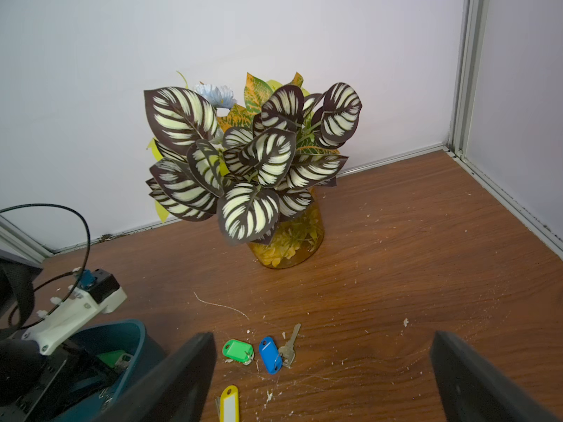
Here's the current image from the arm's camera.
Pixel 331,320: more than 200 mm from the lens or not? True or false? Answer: true
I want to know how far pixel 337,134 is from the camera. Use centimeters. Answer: 28.0 cm
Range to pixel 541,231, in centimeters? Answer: 34.5 cm
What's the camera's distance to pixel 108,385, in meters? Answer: 0.354 m
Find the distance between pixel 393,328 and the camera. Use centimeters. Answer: 28.7 cm
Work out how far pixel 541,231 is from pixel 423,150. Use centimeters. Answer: 28.6 cm
